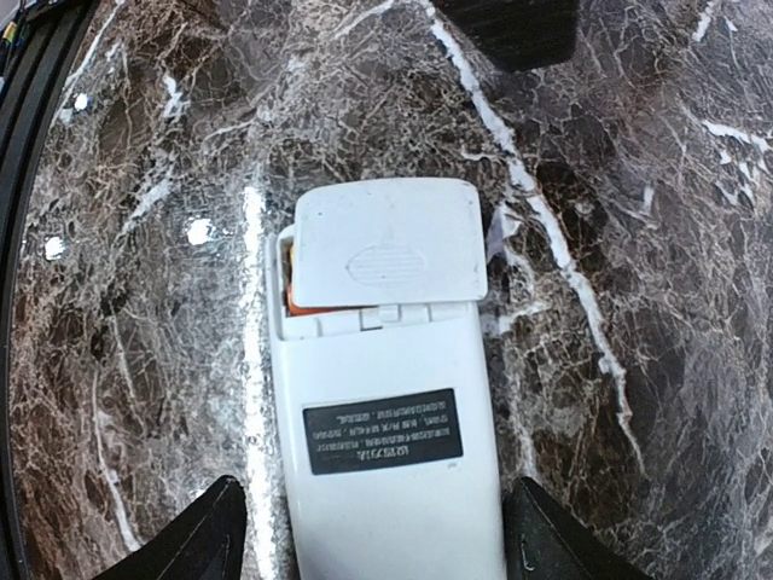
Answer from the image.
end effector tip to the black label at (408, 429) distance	0.8 inches.
